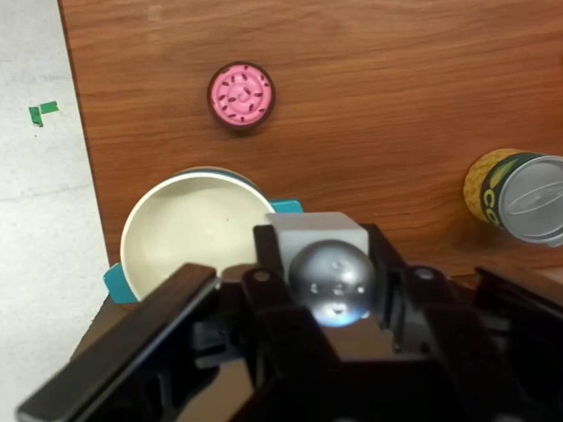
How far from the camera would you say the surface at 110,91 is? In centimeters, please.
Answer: 35.7 cm
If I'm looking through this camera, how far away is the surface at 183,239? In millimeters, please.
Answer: 391 mm
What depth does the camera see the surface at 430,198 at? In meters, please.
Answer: 0.399 m
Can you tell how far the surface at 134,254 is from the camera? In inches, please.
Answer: 13.8 in
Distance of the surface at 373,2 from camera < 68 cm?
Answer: Yes
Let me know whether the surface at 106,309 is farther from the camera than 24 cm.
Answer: Yes
